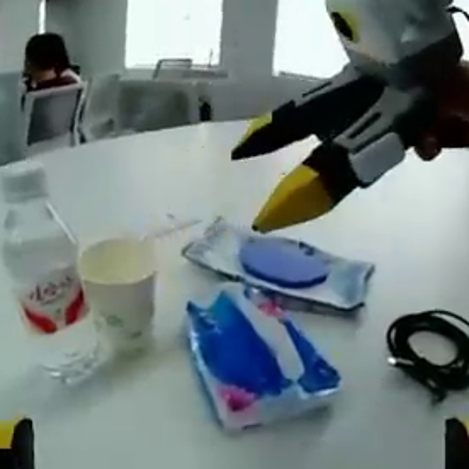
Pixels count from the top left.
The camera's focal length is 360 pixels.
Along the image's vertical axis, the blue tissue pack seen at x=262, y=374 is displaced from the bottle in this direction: down.
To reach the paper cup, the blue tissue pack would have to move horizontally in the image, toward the left.
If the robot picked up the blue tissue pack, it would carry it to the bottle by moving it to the left in the frame.
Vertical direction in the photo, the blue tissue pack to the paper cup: up.
